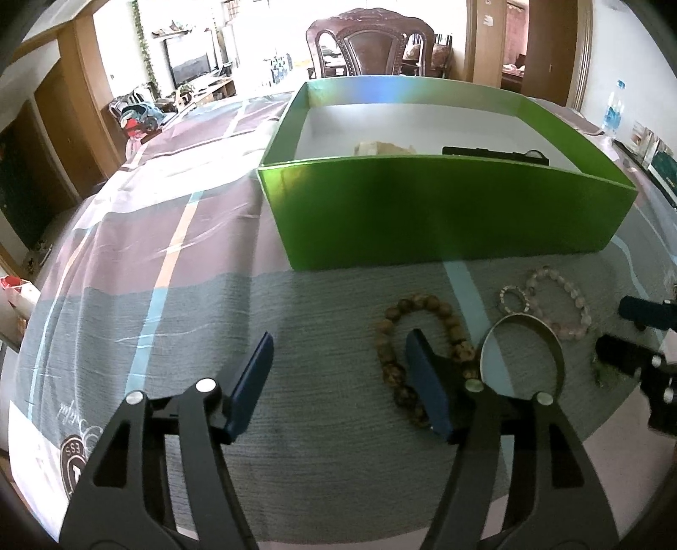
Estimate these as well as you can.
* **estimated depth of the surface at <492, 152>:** 20.0 centimetres.
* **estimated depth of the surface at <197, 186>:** 24.3 centimetres.
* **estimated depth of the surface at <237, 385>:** 7.5 centimetres.
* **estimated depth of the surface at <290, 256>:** 14.8 centimetres.
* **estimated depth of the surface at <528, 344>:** 11.5 centimetres.
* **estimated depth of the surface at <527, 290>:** 13.6 centimetres.
